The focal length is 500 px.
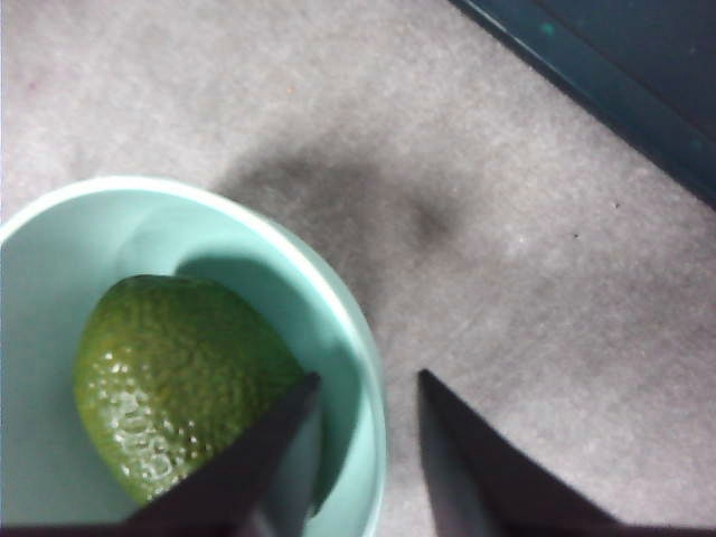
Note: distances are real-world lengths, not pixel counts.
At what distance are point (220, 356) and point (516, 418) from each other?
91 mm

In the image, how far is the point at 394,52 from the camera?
151 millimetres

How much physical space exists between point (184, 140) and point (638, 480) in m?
0.179

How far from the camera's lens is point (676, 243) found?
0.141 meters

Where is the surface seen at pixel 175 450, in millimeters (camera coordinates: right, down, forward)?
(-47, 45, 124)

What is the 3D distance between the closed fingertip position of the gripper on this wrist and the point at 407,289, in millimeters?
44

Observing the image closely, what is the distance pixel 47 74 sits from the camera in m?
0.179

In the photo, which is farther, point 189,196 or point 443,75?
point 443,75

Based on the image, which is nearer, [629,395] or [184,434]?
[184,434]

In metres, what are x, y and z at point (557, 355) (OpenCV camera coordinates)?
(0.057, 0.026, 0.152)

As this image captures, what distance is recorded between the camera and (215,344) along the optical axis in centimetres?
13.3

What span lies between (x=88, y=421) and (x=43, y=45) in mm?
134

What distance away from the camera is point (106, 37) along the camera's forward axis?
17.2cm

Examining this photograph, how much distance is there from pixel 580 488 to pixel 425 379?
3.06 inches

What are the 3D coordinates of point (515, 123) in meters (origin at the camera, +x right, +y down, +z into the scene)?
(0.043, -0.041, 0.146)

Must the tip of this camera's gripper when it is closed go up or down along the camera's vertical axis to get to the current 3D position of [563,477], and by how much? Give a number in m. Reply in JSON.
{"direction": "down", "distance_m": 0.035}

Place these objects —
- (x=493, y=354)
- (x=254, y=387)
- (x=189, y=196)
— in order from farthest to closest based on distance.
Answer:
(x=493, y=354) → (x=254, y=387) → (x=189, y=196)

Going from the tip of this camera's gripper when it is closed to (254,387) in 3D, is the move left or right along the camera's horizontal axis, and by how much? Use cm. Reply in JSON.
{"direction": "left", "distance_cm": 3.1}

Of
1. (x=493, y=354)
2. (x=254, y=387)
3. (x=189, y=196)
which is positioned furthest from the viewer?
(x=493, y=354)

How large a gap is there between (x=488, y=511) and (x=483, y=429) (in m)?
0.022

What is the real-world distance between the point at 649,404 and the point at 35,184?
0.219 m

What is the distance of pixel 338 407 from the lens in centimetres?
15.0

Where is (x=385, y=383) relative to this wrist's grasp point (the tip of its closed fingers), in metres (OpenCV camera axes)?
(0.005, 0.008, 0.042)

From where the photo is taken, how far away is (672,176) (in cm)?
13.7

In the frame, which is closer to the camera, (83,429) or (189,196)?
(189,196)

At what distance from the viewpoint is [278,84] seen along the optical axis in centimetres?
16.0

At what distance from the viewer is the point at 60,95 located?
7.04 inches
